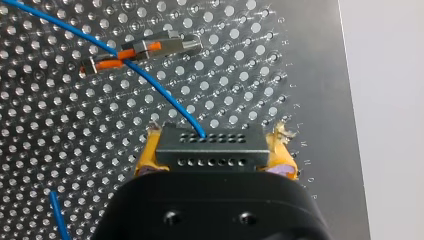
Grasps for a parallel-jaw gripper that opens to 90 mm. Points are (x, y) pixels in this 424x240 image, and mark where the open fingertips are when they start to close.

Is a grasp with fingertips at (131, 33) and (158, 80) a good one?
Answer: Yes

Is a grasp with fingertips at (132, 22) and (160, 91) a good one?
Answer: Yes

